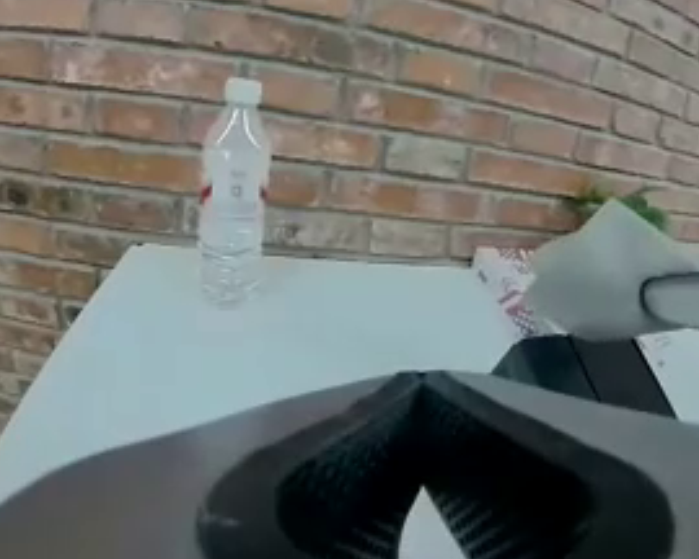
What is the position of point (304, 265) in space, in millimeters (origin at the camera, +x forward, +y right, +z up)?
(524, -60, 18)

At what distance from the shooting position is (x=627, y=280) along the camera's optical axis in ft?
0.68

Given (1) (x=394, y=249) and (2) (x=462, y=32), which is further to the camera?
(1) (x=394, y=249)

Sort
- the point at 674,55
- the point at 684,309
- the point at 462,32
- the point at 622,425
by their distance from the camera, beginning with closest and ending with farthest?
the point at 622,425
the point at 684,309
the point at 462,32
the point at 674,55

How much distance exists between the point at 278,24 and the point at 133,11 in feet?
0.57

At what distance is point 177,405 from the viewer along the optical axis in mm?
303

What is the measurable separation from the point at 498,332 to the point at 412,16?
15.71 inches

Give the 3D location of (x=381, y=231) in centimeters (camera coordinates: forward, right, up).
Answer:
(53.7, 4.4, 6.5)

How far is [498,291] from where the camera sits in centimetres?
51.1

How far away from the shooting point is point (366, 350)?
0.40 metres

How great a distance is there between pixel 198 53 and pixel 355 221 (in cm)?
28.9

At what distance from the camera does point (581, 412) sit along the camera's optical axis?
0.246 feet

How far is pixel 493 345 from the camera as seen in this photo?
0.42 meters

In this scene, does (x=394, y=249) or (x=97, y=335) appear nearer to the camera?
(x=97, y=335)

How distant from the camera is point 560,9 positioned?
1.316 feet

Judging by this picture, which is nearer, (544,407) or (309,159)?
(544,407)

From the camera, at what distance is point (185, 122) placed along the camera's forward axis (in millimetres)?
434

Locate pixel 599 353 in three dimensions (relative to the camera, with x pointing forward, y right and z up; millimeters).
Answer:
(262, 183, -63)

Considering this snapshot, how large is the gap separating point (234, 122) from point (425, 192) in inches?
11.13

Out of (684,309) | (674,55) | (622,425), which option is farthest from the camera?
(674,55)

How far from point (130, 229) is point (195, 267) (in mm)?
113

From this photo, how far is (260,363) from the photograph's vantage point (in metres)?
0.36

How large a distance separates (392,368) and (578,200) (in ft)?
1.38
